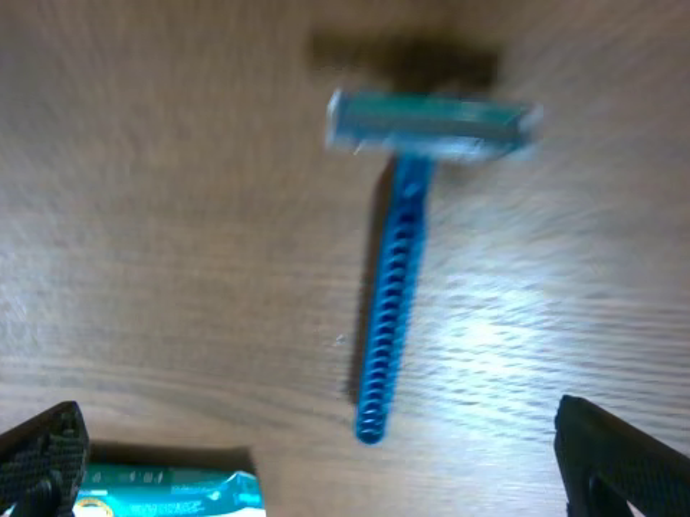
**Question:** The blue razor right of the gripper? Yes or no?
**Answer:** yes

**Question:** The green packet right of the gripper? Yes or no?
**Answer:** no

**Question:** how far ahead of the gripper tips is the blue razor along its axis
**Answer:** 3.0 centimeters

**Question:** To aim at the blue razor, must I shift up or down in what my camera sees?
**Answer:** up

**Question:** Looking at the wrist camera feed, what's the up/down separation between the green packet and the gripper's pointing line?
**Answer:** down 9.2 centimeters

